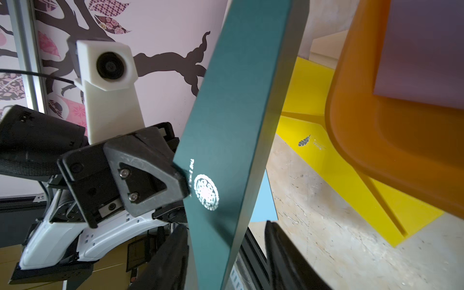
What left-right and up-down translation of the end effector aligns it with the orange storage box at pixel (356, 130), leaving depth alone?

Move the gripper 11.5 centimeters to the right and 3.0 centimeters up.

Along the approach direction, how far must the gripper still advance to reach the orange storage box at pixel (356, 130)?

7.1 centimeters along the approach axis.

